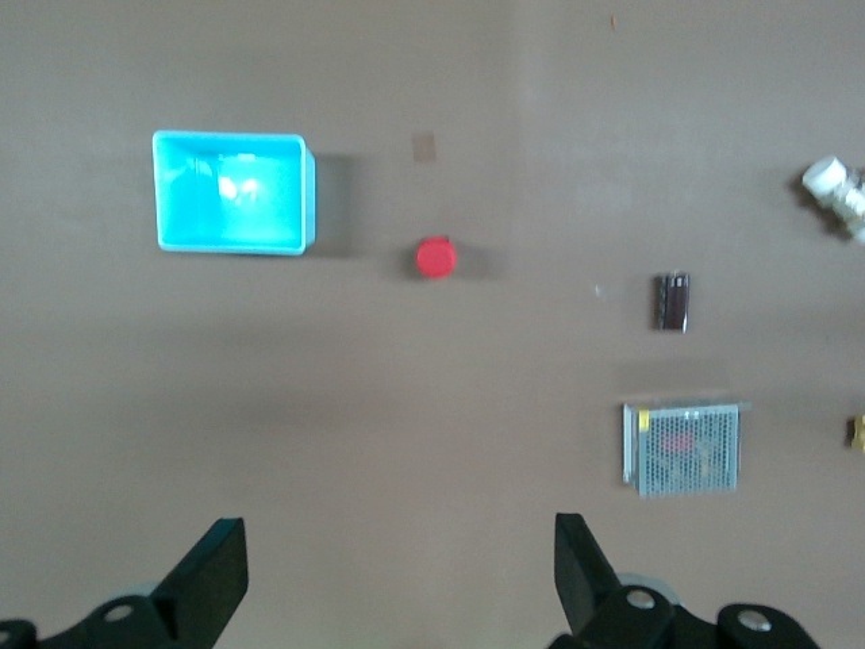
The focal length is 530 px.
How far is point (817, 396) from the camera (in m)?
0.599
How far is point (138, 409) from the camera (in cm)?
61.0
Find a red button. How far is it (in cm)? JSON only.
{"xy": [437, 253], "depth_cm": 50.3}
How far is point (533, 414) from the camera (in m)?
0.607
